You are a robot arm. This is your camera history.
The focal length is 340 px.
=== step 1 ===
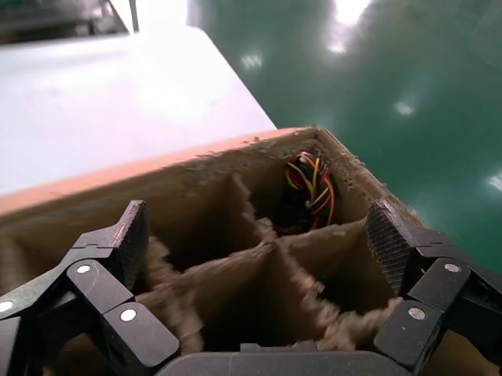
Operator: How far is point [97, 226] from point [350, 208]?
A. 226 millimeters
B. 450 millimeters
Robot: A
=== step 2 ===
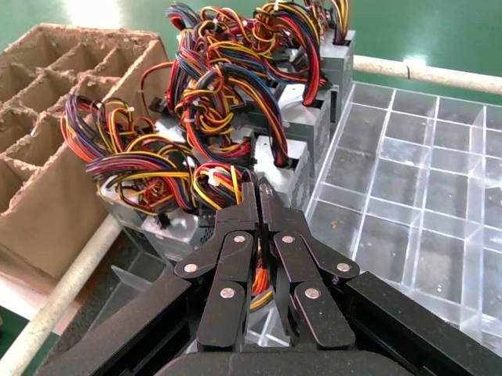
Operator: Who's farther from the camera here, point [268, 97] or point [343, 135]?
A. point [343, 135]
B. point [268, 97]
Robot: A
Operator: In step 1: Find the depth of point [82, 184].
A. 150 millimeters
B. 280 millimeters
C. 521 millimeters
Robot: B
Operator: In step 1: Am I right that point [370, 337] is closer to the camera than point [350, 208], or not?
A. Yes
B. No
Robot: A
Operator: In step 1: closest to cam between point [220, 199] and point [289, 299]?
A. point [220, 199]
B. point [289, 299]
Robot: B
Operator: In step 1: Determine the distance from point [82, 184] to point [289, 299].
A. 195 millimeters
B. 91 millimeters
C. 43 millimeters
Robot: A
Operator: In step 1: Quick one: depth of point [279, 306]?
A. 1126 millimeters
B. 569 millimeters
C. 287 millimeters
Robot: C
